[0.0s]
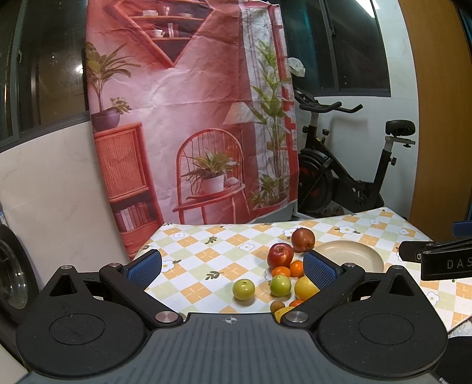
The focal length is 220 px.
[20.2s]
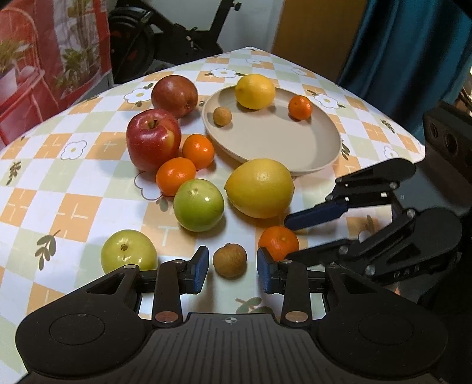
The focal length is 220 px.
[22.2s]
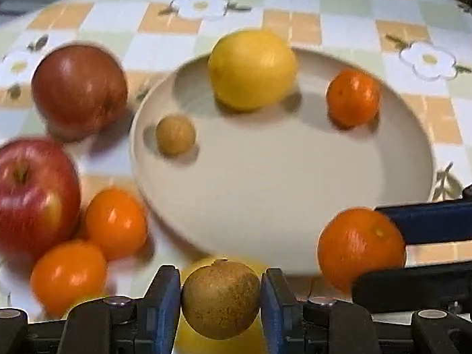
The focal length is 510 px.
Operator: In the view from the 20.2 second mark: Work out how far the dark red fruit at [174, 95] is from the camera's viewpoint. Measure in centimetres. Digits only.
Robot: 25.5
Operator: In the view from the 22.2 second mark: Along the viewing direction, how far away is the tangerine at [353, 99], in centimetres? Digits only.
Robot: 33.3
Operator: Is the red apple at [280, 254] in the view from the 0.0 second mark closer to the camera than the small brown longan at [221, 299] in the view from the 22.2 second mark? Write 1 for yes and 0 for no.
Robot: 0
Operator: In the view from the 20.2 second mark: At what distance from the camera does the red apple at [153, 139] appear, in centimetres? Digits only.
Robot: 19.7
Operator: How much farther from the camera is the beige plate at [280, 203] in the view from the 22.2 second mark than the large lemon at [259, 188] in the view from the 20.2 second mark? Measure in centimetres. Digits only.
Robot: 12.6
